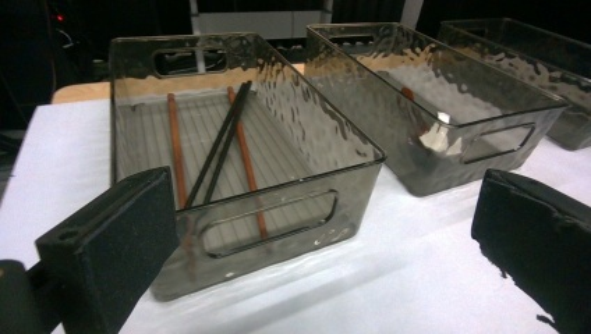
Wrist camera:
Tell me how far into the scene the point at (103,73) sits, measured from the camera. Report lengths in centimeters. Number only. 163.0
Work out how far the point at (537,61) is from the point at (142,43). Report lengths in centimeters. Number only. 45.9
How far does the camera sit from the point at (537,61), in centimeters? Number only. 36.5
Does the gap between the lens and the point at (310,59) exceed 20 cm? yes
